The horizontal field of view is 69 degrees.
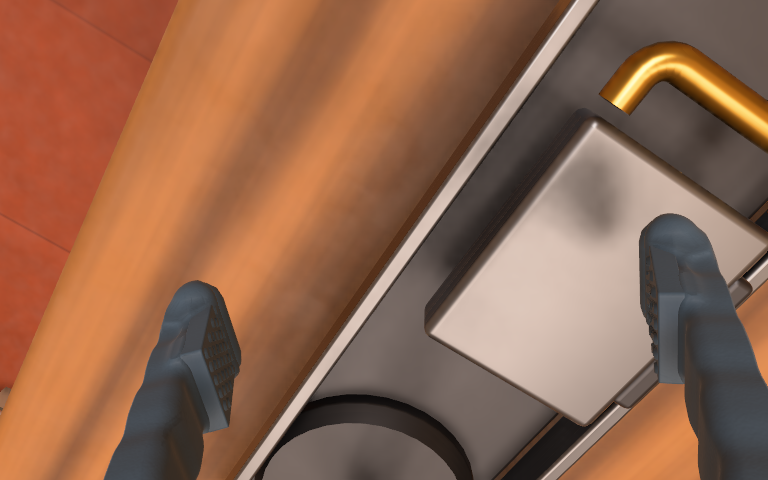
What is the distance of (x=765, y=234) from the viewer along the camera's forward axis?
19.0 centimetres

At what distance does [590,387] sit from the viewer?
217 millimetres

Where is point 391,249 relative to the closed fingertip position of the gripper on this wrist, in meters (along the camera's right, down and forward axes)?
(-0.010, -0.013, 0.057)

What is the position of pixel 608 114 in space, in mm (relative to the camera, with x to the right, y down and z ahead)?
(87, -49, 218)

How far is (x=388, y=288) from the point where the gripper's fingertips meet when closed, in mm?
56

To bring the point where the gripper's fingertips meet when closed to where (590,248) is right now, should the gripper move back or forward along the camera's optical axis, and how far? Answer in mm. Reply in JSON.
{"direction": "forward", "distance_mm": 20}

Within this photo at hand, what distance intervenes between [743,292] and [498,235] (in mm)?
88

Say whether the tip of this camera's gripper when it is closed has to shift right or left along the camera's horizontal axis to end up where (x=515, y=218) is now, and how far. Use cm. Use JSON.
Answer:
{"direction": "right", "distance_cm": 3.2}

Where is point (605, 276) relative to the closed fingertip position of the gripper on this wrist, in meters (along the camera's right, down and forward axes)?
(0.065, -0.004, 0.023)

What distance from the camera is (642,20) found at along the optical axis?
0.204m

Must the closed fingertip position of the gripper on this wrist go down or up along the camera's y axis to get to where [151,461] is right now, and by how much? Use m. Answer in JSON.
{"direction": "down", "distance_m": 0.027}

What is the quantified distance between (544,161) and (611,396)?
9.6 centimetres

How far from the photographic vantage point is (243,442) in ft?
1.008

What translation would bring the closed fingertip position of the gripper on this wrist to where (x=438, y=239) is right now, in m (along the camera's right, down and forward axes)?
(0.011, -0.017, 0.068)

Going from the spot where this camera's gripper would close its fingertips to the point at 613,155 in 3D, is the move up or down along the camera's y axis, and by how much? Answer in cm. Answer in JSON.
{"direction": "up", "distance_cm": 4.4}

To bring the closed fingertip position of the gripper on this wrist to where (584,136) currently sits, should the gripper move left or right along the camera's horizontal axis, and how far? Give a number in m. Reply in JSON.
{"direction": "right", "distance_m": 0.051}

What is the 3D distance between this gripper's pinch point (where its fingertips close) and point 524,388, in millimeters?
73

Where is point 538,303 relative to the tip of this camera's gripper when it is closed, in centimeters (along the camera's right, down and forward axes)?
(4.3, 0.6, 2.9)

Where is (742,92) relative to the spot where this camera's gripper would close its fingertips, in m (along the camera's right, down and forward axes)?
(0.094, -0.061, -0.007)

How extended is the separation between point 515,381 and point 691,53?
5.04 inches
